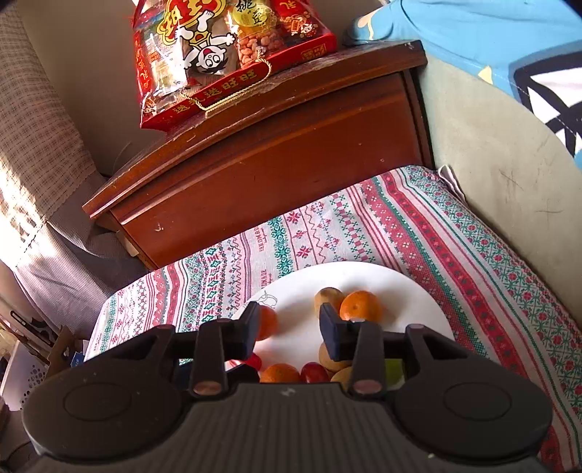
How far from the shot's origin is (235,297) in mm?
287

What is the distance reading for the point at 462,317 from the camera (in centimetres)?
16.5

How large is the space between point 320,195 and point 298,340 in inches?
7.37

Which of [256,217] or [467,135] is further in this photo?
[256,217]

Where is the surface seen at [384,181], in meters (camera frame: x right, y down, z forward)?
(0.117, -0.077, 0.308)

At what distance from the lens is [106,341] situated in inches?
13.20

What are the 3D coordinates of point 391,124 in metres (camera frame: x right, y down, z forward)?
(0.122, -0.141, 0.277)

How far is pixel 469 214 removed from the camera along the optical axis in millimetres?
221

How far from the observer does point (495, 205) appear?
0.201 metres

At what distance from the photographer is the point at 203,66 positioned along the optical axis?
37.6cm

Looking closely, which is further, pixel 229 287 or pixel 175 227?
pixel 175 227

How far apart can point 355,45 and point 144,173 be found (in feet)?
1.366

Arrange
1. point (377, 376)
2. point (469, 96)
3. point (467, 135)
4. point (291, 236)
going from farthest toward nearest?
point (291, 236)
point (467, 135)
point (469, 96)
point (377, 376)

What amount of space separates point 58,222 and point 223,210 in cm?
41.2

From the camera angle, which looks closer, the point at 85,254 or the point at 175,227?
the point at 175,227

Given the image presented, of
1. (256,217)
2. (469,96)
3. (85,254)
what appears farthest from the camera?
(85,254)

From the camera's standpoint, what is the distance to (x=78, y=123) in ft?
1.874

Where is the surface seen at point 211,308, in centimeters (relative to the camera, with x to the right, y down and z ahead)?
(-8.4, 7.0, 28.6)

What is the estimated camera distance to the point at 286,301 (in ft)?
0.810

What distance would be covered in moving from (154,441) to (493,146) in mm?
267

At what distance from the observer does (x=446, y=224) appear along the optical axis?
229 mm

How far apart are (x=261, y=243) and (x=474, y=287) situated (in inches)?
9.61

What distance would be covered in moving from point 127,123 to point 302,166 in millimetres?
622
